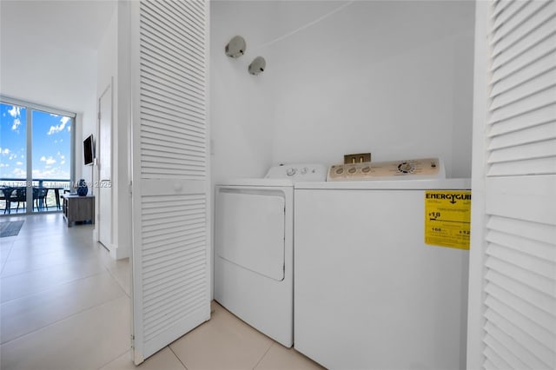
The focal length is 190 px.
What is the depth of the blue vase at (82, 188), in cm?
422.7
